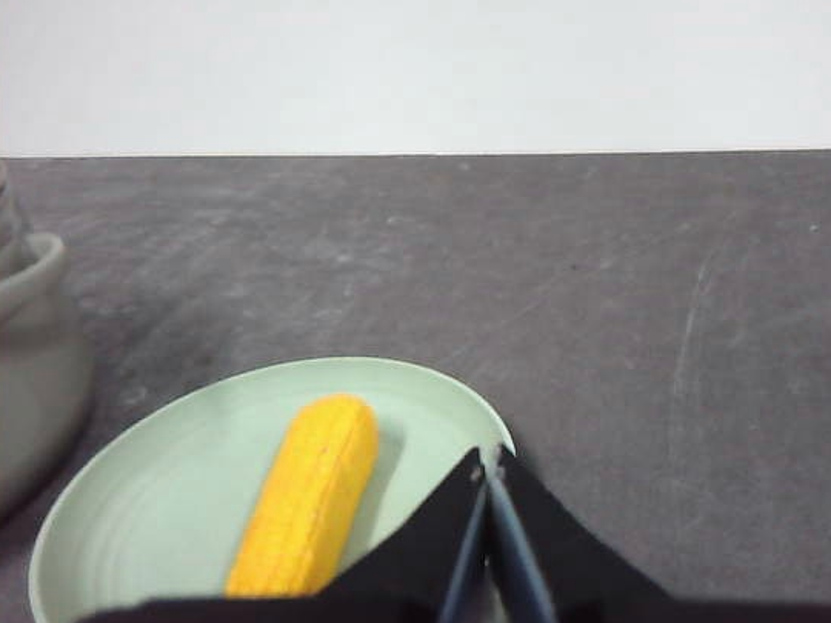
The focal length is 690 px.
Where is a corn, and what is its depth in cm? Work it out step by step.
Location: (310, 494)
Edges: (263, 484), (353, 520)
Apparent size = √((353 - 263)² + (520 - 484)²) = 97 px
Real size ≈ 4.1 cm
Depth = focal length · real size / apparent size = 690 · 4.1 / 97 = 29.2 cm
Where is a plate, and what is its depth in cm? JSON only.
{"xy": [156, 502], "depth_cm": 32.9}
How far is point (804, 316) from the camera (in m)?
0.448
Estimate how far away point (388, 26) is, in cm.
74.0
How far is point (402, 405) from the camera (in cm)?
37.3
